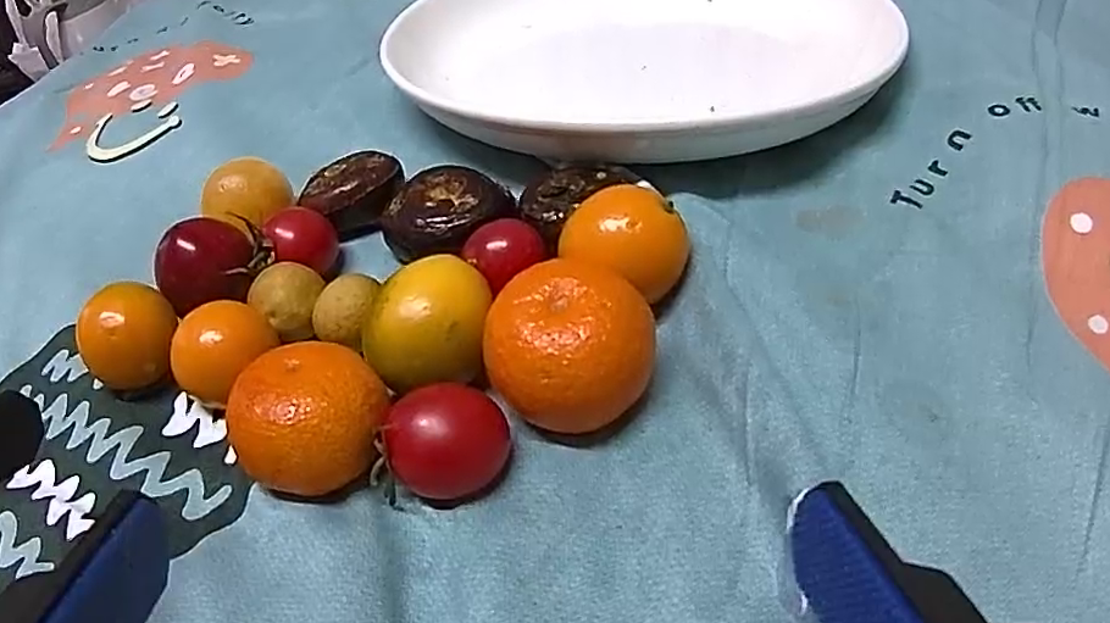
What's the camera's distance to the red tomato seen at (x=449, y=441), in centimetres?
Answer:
18.0 centimetres.
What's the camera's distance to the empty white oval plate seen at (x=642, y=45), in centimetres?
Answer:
37.6 centimetres.
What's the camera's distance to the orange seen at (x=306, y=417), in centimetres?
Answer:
18.2 centimetres.
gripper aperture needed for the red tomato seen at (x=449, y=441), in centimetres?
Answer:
3.1 centimetres.
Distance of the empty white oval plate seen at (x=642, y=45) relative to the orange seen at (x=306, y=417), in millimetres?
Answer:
281 millimetres.
